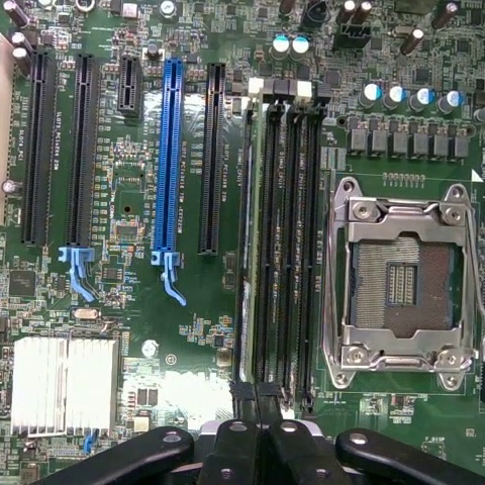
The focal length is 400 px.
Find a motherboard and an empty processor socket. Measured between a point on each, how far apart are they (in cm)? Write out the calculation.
Motherboard: at (136, 191), depth ≈ 19.3 cm
Empty processor socket: at (404, 282), depth ≈ 19.6 cm
Offset in the image plane ≈ 13.9 cm
Depth offset = 19.6 - 19.3 = 0.3 cm
Total distance = sqrt(offset in the image plane^2 + depth offset^2) = sqrt(13.9^2 + 0.3^2) = 13.9 cm
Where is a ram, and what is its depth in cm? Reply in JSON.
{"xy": [247, 244], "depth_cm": 19.4}
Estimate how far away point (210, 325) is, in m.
0.193
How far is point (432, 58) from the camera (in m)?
0.203
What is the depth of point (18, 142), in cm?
19.1
